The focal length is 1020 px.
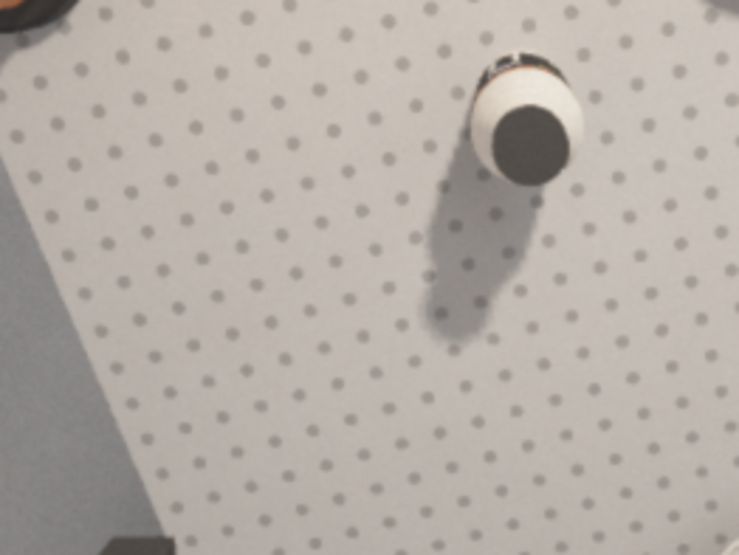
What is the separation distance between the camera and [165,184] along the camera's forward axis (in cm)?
54.9

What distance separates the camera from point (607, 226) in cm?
52.7

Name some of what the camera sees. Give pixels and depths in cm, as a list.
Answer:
- bottle (526, 122): 37.8 cm

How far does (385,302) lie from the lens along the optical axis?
55.6 cm

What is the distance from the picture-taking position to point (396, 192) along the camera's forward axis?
53.6cm

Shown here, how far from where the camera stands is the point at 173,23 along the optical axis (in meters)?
0.52

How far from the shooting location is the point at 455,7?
1.645 ft

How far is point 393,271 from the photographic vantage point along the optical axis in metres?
0.55

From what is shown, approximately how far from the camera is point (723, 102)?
499 millimetres
